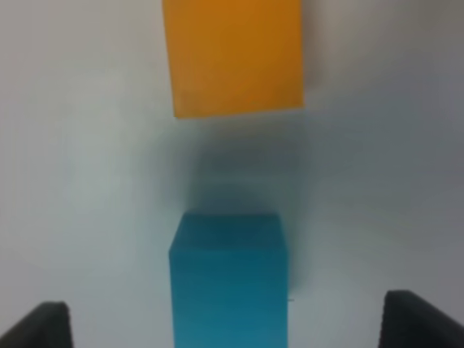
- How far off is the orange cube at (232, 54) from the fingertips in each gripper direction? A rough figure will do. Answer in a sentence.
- To land the fingertips on the orange cube at (232, 54), translate the gripper 1 centimetre right, 6 centimetres up and 6 centimetres forward.
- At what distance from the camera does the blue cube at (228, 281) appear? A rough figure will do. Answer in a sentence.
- The blue cube at (228, 281) sits 17 centimetres from the camera.
